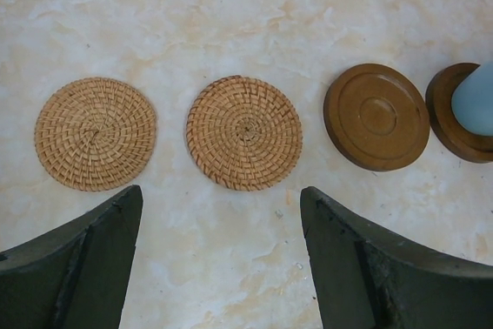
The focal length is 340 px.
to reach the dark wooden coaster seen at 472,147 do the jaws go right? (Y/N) Y
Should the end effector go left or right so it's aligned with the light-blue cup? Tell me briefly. right
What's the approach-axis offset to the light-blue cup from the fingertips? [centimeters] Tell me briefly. Estimated 16.8 cm.
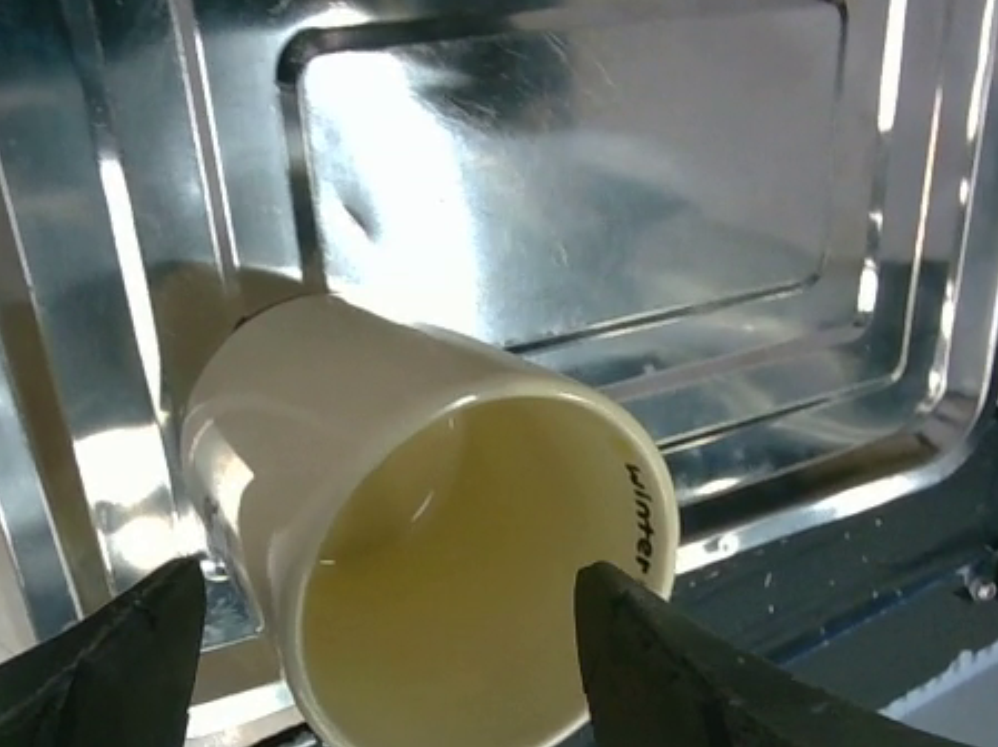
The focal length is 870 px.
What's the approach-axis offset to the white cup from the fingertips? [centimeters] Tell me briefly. Estimated 6.6 cm.
